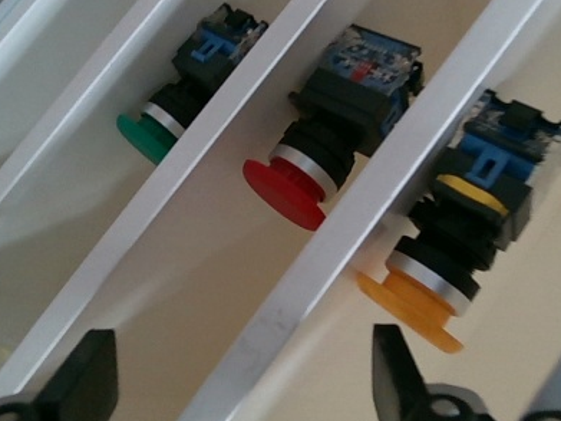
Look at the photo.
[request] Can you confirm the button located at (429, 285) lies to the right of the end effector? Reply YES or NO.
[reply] YES.
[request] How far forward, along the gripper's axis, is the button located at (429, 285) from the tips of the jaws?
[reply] Roughly 0.3 inches ahead of the tips.
